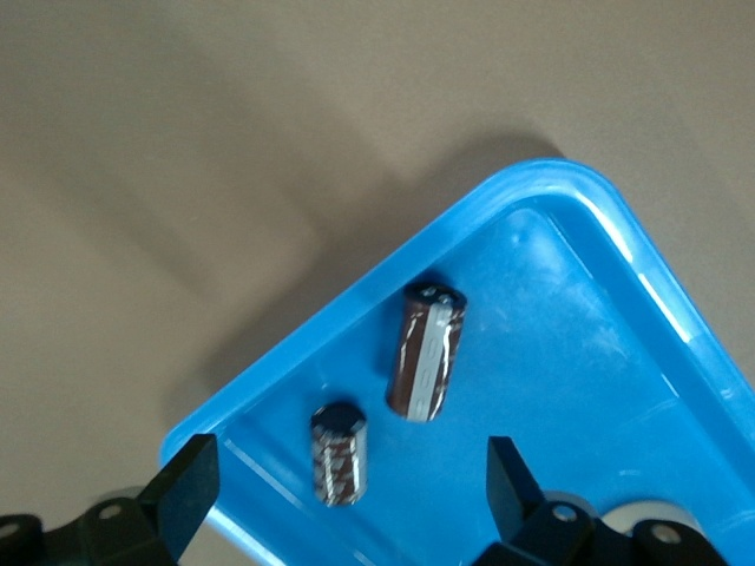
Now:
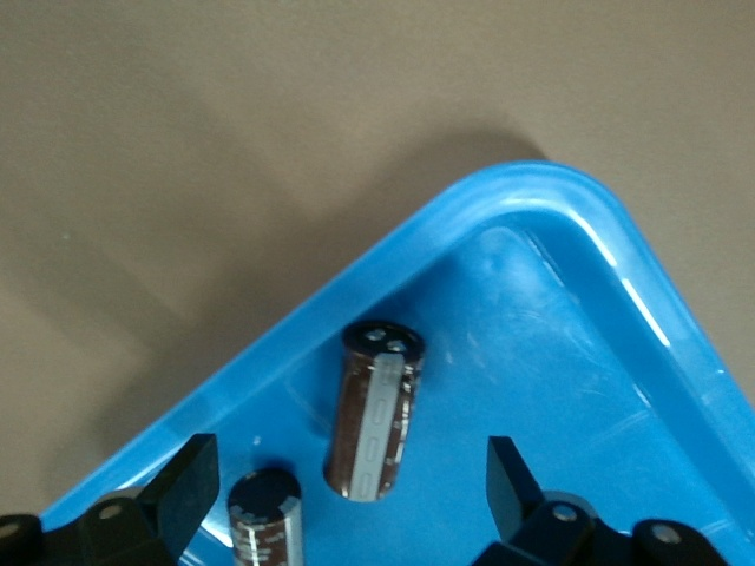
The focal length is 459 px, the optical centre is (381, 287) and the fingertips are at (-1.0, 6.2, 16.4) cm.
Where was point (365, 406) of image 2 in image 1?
[421, 344]
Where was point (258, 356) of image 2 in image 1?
[334, 312]
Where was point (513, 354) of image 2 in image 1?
[536, 309]
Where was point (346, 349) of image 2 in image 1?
[407, 300]
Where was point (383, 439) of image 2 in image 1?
[434, 370]
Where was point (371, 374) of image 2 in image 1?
[426, 319]
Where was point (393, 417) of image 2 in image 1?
[442, 353]
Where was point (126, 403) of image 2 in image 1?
[229, 349]
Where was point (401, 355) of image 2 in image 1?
[449, 305]
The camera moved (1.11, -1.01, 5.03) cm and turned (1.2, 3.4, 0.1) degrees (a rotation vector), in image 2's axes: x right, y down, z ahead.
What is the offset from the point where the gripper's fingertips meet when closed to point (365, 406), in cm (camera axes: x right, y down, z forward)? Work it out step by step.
Match in image 1: (421, 344)
Lens distortion: small
Corrected for the turn = (421, 344) rotated by (-1.2, -3.4, -0.1) degrees = (394, 354)
Shift in y = 354 - 406 = -52 px
Pixels from centre = 354 - 287 = 67 px
Depth = (focal length * move down - pixels from centre * move ahead) / shift = (459 * (-1.01) - 67 * 5.03) / (-52) = (-463.59 - 337.01) / (-52) = -800.6 / (-52) = 15.4 cm
Right of the camera = (x - centre x) * depth / focal length = (365 - 381) * 15.4 / 459 = -0.5 cm
Down from the camera = (y - centre y) * depth / focal length = (406 - 287) * 15.4 / 459 = 4.0 cm
From the fingertips = (right, down, depth) - fingertips = (-0.5, 4.0, 15.4) - (-1.0, 6.2, 16.4) = (0.5, -2.2, -1.0) cm
If I closed now, would that point be between the fingertips? no
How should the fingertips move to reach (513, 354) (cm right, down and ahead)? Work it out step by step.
Match in image 1: (536, 309)
Lens distortion: small
Corrected for the turn = (536, 309) rotated by (-1.2, -3.4, -0.1) degrees = (506, 318)
Shift in y = 318 - 354 = -36 px
Pixels from centre = 318 - 287 = 31 px
Depth = (focal length * move down - pixels from centre * move ahead) / shift = (459 * (-1.01) - 31 * 5.03) / (-36) = (-463.59 - 155.93) / (-36) = -619.52 / (-36) = 17.2 cm
Right of the camera = (x - centre x) * depth / focal length = (513 - 381) * 17.2 / 459 = 4.9 cm
Down from the camera = (y - centre y) * depth / focal length = (354 - 287) * 17.2 / 459 = 2.5 cm
From the fingertips = (right, down, depth) - fingertips = (4.9, 2.5, 17.2) - (-1.0, 6.2, 16.4) = (5.9, -3.7, 0.8) cm
If I closed now, would that point be between the fingertips? no
